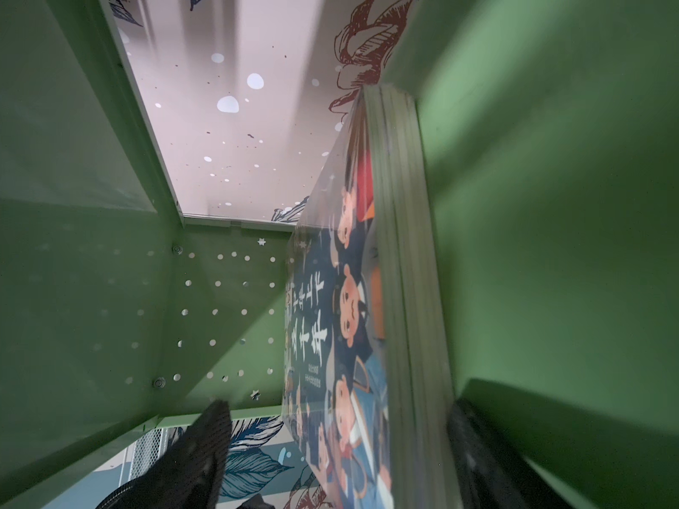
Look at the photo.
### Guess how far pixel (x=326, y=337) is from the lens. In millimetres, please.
165 mm

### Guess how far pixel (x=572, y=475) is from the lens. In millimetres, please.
66 mm

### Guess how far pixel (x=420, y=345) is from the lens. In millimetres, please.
102 mm

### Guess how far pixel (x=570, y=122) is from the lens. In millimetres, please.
64 mm

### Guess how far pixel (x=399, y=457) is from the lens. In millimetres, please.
90 mm

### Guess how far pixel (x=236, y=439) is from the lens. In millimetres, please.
612 mm

